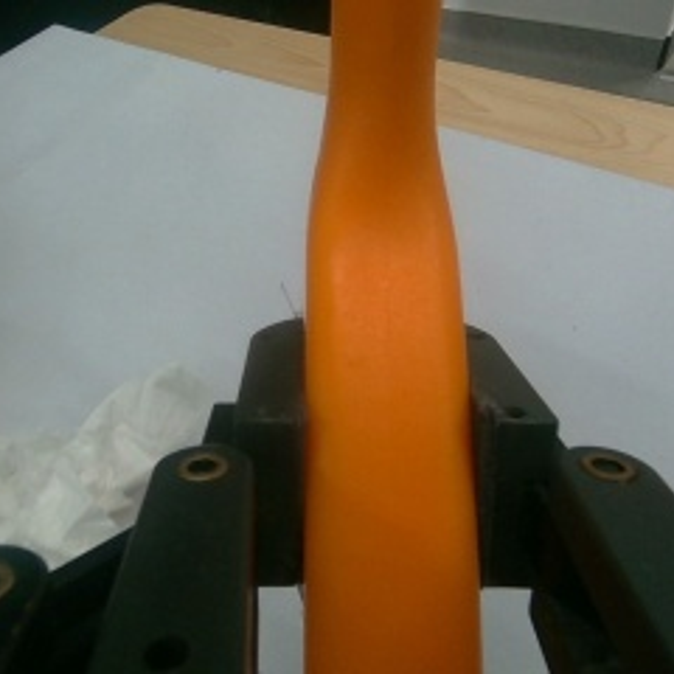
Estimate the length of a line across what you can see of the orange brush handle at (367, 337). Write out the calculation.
Real size ≈ 2.2 cm
Edge pixels: (307, 337), (461, 337)
Apparent size = 461 - 307 = 154 px
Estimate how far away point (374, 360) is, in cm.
8.5
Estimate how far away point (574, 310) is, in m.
0.24
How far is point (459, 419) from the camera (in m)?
0.08
